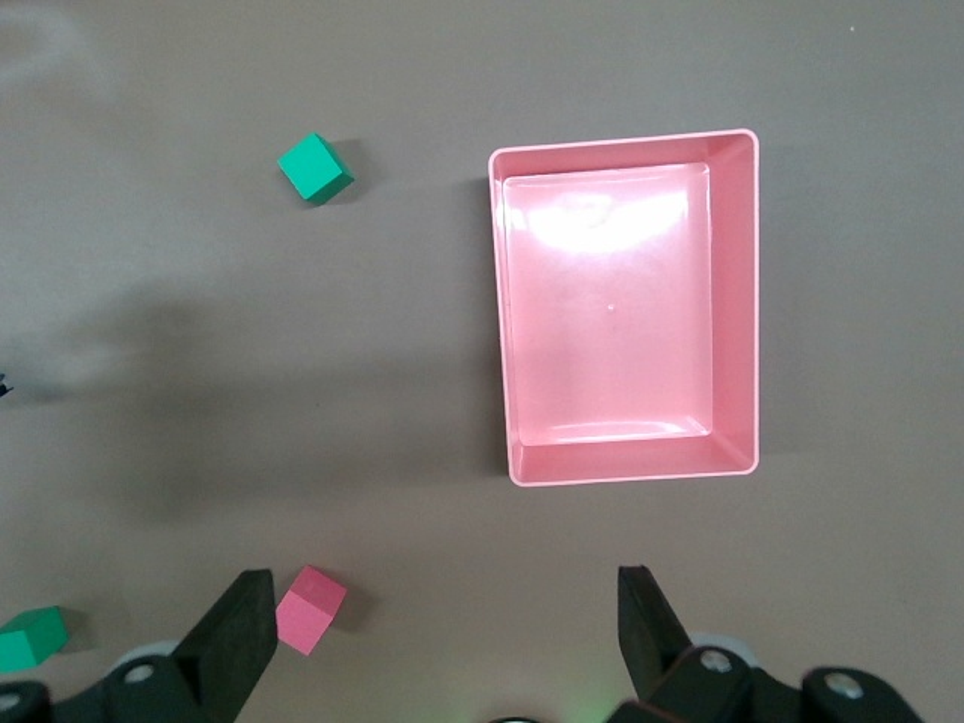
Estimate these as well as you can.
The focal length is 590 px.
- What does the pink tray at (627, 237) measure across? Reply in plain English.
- I'd put it at 25.7 cm.
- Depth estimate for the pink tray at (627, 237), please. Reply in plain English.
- 62.7 cm or so.
